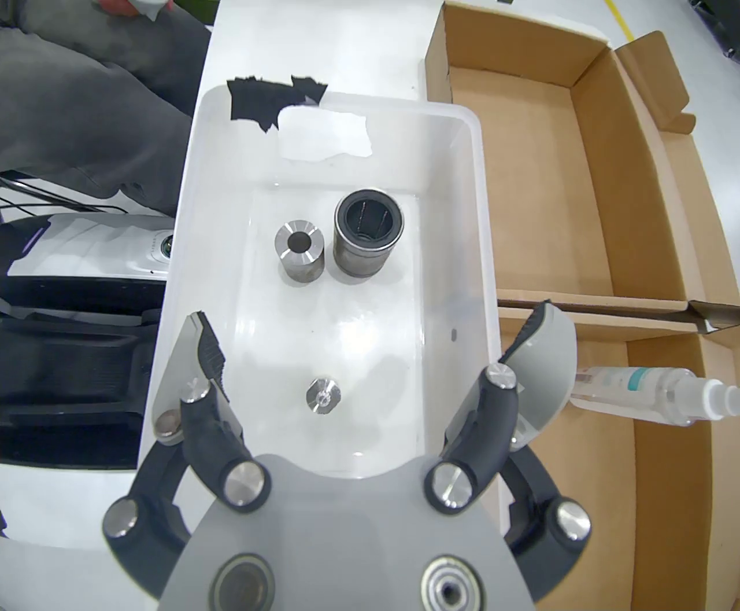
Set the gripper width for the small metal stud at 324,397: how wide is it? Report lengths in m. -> Maybe 0.025 m.
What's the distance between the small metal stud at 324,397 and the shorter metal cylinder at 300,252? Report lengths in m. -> About 0.113 m apart.
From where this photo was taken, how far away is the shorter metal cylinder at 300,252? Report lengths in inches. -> Looks like 8.9 in.
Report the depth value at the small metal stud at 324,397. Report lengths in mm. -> 196 mm, roughly.
